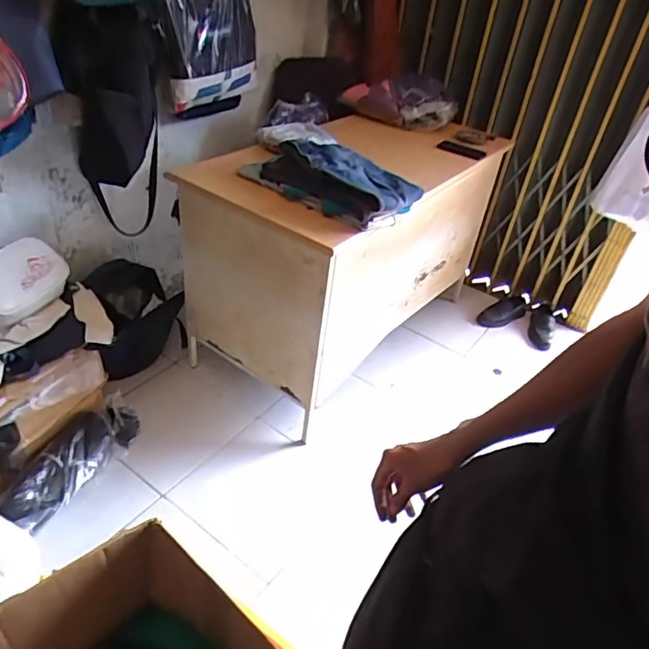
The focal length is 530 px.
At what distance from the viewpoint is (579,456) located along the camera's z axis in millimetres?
396

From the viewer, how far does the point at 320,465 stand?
173.8 centimetres

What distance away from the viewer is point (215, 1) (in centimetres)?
159.9

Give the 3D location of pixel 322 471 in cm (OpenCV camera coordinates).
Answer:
(-0.8, 47.8, 173.9)

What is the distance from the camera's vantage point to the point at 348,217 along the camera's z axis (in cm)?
127.5

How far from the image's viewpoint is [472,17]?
81.56 inches

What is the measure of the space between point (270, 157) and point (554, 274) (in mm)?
1387

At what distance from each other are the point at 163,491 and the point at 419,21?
1911 millimetres

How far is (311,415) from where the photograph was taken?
1715mm

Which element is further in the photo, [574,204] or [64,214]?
[574,204]

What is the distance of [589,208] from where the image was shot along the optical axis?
2073 millimetres

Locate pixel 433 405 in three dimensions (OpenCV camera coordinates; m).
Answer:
(0.413, 0.308, 2.026)

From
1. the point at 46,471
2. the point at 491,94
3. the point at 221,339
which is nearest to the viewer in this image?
the point at 46,471

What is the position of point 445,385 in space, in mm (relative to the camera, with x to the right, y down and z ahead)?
(469, 236, 2064)

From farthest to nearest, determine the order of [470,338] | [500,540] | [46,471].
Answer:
[470,338] > [46,471] > [500,540]

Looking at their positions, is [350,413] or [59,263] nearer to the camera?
[59,263]

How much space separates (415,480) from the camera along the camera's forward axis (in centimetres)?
60.9

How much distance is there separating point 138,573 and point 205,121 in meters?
1.500

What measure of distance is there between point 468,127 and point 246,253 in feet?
3.632

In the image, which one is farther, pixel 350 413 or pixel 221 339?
pixel 350 413

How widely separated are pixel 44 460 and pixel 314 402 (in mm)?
745

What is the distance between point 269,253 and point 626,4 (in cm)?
140.8

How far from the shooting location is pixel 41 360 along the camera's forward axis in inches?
53.53
